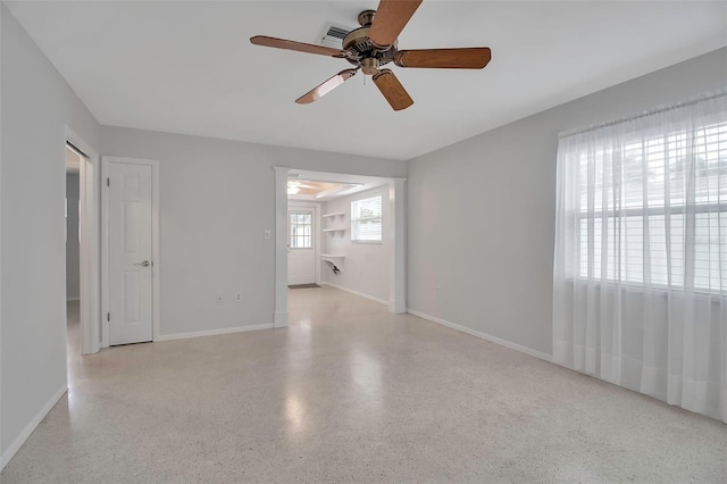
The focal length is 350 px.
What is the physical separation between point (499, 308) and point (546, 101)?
7.31 ft

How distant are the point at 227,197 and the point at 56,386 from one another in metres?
2.56

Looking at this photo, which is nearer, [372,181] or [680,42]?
[680,42]

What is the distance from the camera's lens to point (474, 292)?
436 centimetres

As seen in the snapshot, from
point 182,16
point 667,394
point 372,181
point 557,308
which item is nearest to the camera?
point 182,16

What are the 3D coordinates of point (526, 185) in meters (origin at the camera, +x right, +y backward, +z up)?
(1.74, -3.69, 0.60)

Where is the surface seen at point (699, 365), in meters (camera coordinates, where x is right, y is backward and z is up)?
(2.32, -2.39, -0.85)

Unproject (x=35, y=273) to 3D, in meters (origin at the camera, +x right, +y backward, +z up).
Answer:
(-2.10, -2.21, -0.20)

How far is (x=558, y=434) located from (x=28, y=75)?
13.0 ft

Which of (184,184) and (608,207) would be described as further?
(184,184)

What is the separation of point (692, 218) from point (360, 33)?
8.45ft

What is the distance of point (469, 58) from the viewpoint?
1837 mm

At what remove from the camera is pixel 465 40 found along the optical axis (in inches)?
88.9

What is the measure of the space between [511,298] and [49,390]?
162 inches

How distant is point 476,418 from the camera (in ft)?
7.67

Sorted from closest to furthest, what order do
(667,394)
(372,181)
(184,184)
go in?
1. (667,394)
2. (184,184)
3. (372,181)

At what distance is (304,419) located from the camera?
2.31m

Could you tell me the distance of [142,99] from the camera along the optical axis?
3145 mm

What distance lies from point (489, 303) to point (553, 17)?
117 inches

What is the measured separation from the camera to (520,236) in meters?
3.76

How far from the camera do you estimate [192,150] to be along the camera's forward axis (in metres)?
4.25

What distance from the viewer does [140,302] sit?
4.01 metres

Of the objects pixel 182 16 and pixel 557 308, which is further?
pixel 557 308
